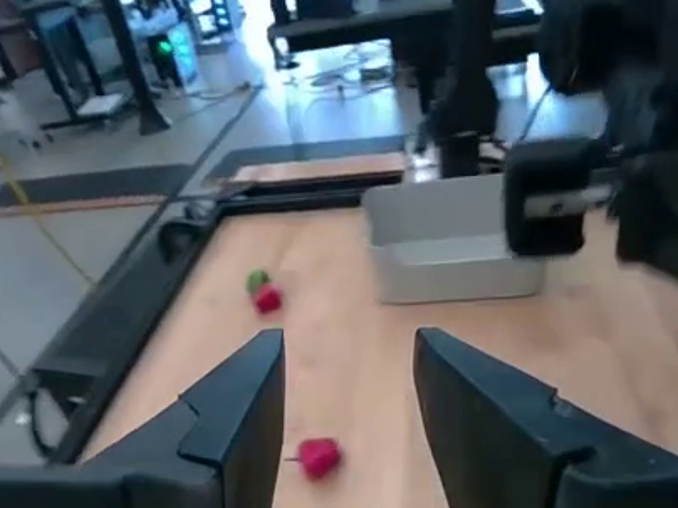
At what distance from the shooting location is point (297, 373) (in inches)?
21.29

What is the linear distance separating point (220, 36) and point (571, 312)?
522.7 centimetres

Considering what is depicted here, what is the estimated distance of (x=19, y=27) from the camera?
404.1 cm

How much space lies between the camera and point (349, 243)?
2.383ft

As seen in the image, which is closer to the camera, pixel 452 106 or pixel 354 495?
pixel 354 495

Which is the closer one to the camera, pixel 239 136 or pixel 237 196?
pixel 237 196

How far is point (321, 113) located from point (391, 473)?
10.998 ft

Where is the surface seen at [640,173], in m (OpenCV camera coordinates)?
(0.125, -0.033, 0.235)

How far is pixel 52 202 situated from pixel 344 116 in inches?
74.78

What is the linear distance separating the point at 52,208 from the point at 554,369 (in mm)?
3341

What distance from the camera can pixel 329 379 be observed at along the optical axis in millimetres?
526

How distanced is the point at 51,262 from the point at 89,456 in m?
2.481

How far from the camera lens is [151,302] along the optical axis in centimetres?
66.2

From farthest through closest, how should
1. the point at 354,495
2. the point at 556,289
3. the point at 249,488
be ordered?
1. the point at 556,289
2. the point at 354,495
3. the point at 249,488

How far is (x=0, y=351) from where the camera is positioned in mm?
2085

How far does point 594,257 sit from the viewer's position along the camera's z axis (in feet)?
2.044

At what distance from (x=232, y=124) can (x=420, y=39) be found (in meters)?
2.781

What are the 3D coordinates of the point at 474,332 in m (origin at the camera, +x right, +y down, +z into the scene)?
(0.134, 0.079, 0.551)

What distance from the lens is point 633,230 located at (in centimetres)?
25.0

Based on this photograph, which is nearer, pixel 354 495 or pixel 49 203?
pixel 354 495

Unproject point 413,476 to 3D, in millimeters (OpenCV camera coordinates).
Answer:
(58, 176, 426)

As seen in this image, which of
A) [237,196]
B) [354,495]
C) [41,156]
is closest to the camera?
[354,495]

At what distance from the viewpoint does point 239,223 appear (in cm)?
81.9
